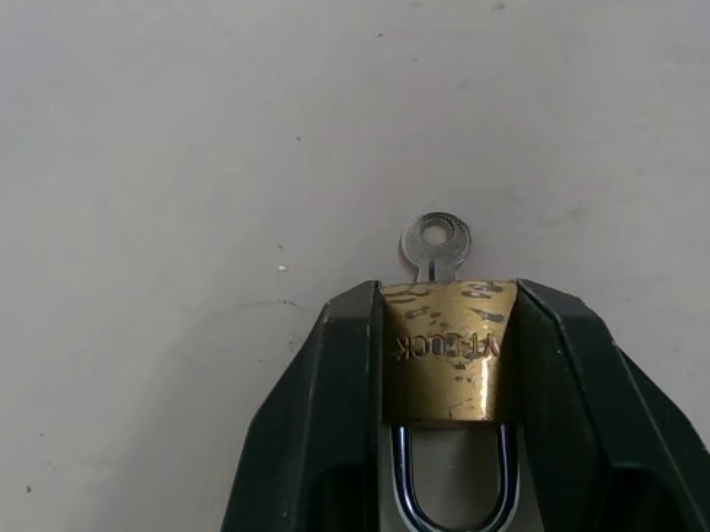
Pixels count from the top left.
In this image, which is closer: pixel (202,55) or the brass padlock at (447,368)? the brass padlock at (447,368)
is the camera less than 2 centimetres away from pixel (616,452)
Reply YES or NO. NO
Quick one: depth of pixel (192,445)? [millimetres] ~89 millimetres
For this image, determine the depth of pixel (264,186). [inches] ~4.2 inches
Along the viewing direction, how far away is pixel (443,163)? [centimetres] ~10.5 centimetres
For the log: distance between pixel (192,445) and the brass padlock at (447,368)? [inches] ~1.6 inches
